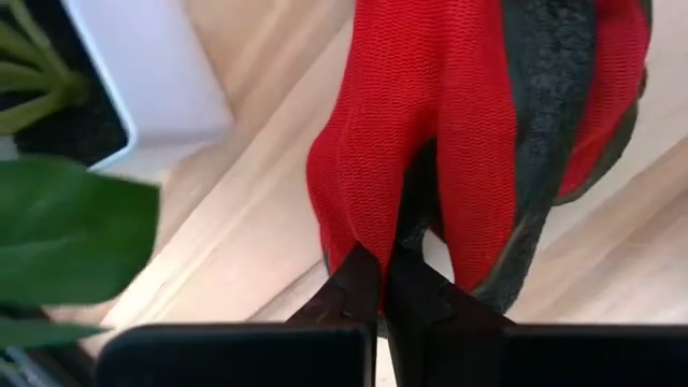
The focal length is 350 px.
distance camera point <286, 22>
12.8 cm

what is distance of point <242, 180> to the camera
14.3 cm

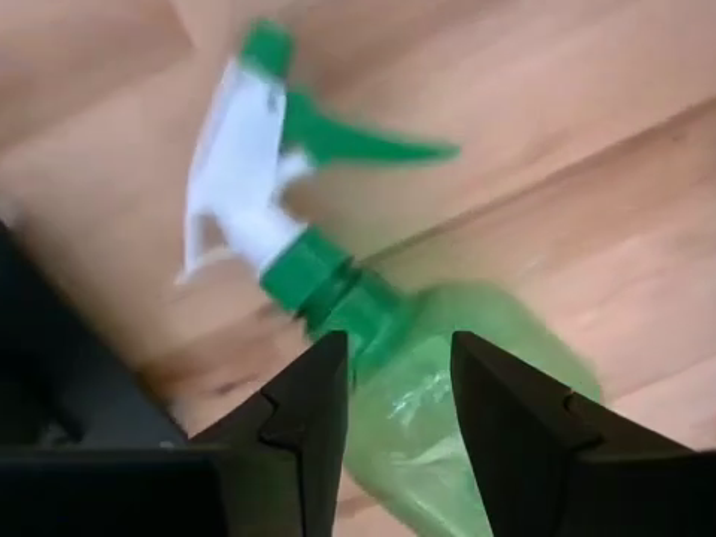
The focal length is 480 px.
distance camera point <390, 255>
19.4 cm

what is distance of point <237, 230> to the camera
15.6 cm

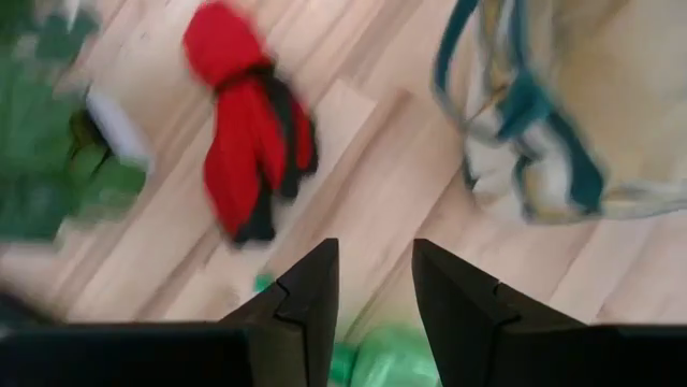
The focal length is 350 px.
distance camera point <405, 253>
30.9 cm

what is distance of point <377, 295> to the camera
30.7 cm

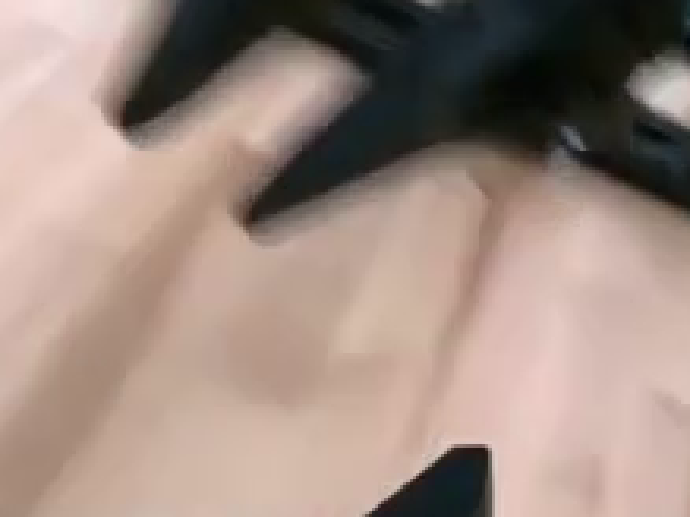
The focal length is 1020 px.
distance camera point <291, 108>
59.5 cm

what is distance of point <392, 332> to the camera
48.8 cm

